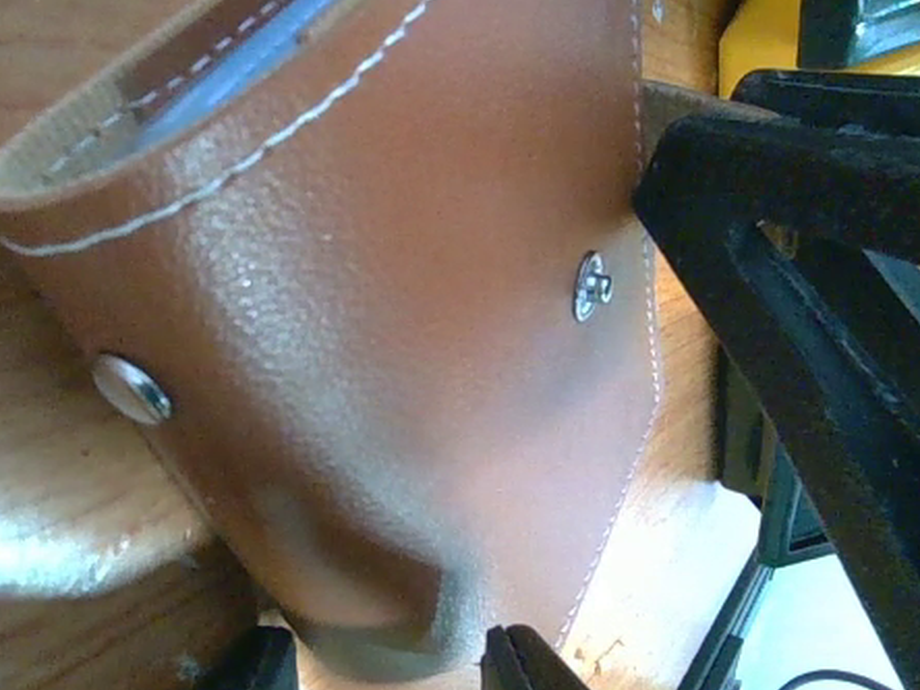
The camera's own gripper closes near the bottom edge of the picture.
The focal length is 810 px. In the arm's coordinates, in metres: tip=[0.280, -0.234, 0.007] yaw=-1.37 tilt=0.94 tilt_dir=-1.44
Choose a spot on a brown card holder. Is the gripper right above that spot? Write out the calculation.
Brown card holder: pixel (318, 282)
Where the gripper would land: (383, 676)
Error right in the picture ≈ -0.012 m
Error up in the picture ≈ 0.053 m
Picture right, in the arm's axes = (cos(yaw), sin(yaw)) = (cos(-1.37), sin(-1.37)) = (0.199, -0.980)
Picture up, in the arm's axes = (-sin(yaw), cos(yaw)) = (0.980, 0.199)
Move = error right * picture right + error up * picture up = -0.012 * (0.199, -0.980) + 0.053 * (0.980, 0.199) = (0.050, 0.022) m
Goal = tip + move = (0.280, -0.234) + (0.050, 0.022) = (0.330, -0.212) m
Distance to move = sqrt(0.050^2 + 0.022^2) = 0.055 m
Lined up (within 0.02 m)? 0.055 >= 0.02, so no
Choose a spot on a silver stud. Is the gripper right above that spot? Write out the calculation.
Silver stud: pixel (127, 388)
Where the gripper would land: (383, 676)
Error right in the picture ≈ -0.026 m
Error up in the picture ≈ 0.049 m
Picture right, in the arm's axes = (cos(yaw), sin(yaw)) = (cos(-1.37), sin(-1.37)) = (0.199, -0.980)
Picture up, in the arm's axes = (-sin(yaw), cos(yaw)) = (0.980, 0.199)
Move = error right * picture right + error up * picture up = -0.026 * (0.199, -0.980) + 0.049 * (0.980, 0.199) = (0.043, 0.035) m
Goal = tip + move = (0.280, -0.234) + (0.043, 0.035) = (0.323, -0.199) m
Distance to move = sqrt(0.043^2 + 0.035^2) = 0.055 m
Lined up (within 0.02 m)? 0.055 >= 0.02, so no
